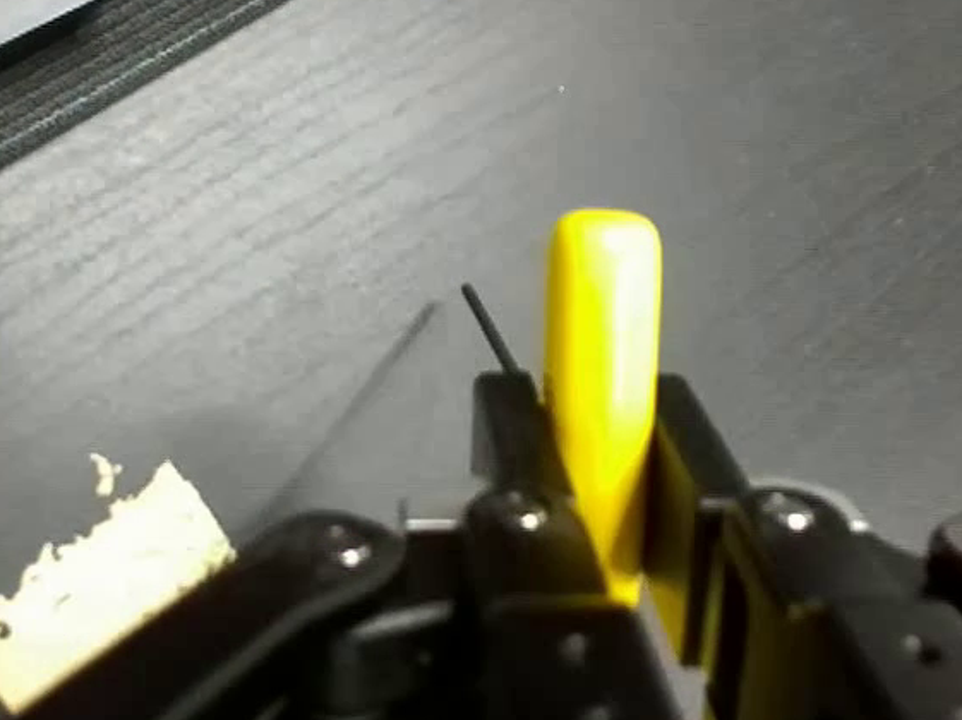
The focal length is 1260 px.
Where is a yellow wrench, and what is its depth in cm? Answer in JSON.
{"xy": [606, 300], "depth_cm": 15.0}
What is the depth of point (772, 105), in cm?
30.1
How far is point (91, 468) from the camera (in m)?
0.236
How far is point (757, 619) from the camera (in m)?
0.119
